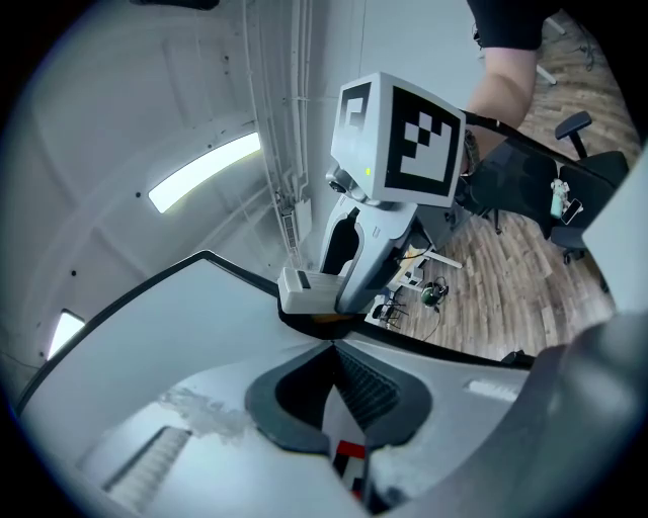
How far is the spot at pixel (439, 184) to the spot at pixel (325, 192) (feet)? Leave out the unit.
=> 10.0
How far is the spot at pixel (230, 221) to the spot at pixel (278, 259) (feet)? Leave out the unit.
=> 5.6
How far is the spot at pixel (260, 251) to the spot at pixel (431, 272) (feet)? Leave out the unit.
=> 11.4
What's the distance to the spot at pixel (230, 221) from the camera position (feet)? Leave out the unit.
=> 6.7
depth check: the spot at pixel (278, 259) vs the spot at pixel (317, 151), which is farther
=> spot at pixel (278, 259)
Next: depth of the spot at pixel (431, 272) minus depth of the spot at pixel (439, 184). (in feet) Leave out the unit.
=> 8.7
